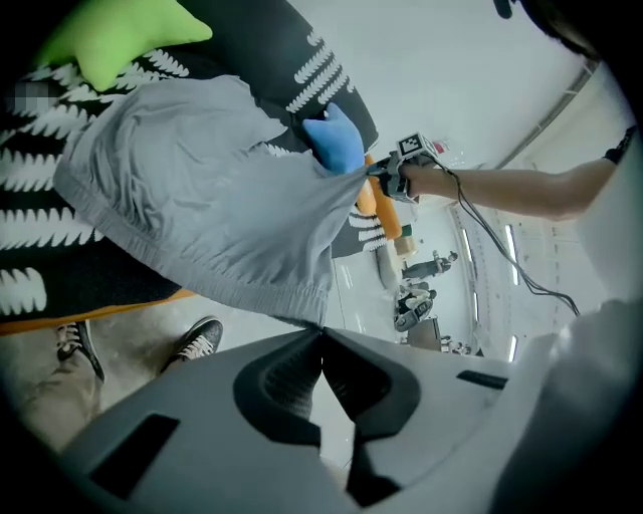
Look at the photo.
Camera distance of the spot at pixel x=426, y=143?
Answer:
0.262 m
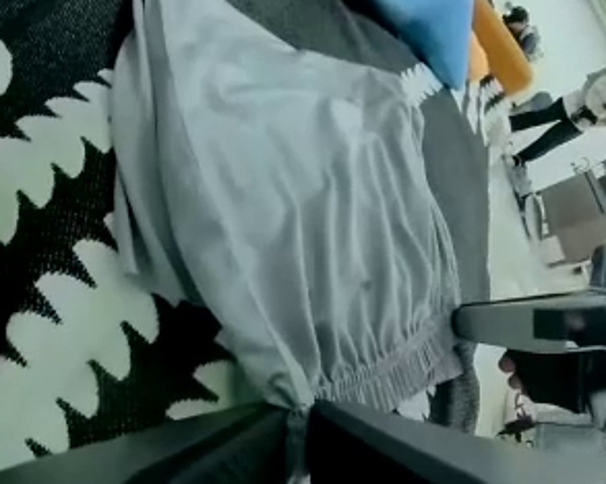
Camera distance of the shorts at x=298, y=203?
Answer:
0.153 m
